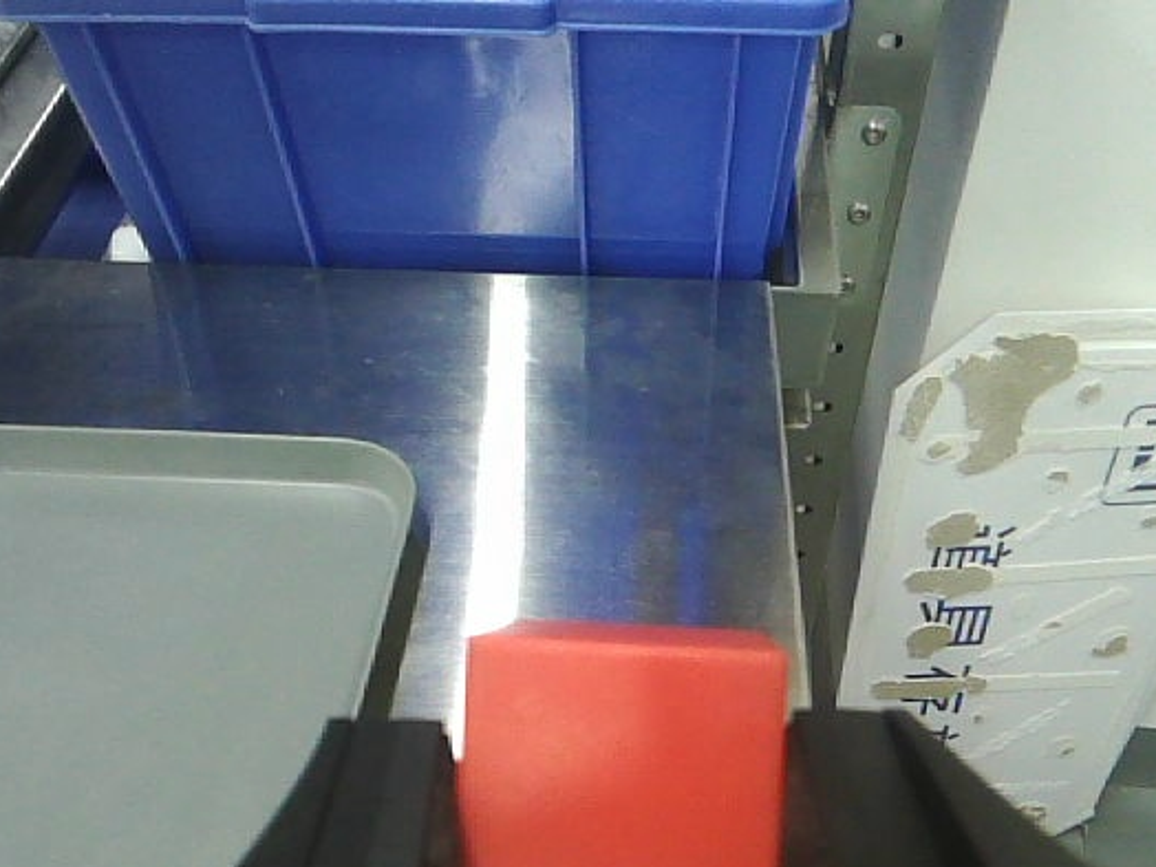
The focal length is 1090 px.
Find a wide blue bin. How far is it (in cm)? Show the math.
Position in the image: (607, 137)
Opposite edges: (95, 138), (797, 138)
Size in pixels = 797 - 95 = 702 px
Actual size ≈ 32.1 cm
Distance = focal length × actual size / size in pixels = 1090 × 32.1 / 702 = 49.8 cm
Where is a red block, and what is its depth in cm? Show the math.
Position in the image: (623, 744)
Opposite edges: (459, 796), (778, 808)
Size in pixels = √((778 - 459)² + (808 - 796)²) = 319 px
Actual size ≈ 3.2 cm
Distance = focal length × actual size / size in pixels = 1090 × 3.2 / 319 = 10.9 cm
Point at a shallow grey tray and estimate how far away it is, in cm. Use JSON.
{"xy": [146, 612], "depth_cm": 37.2}
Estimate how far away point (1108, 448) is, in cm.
86.4
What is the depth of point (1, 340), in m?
0.504
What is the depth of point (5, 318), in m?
0.517
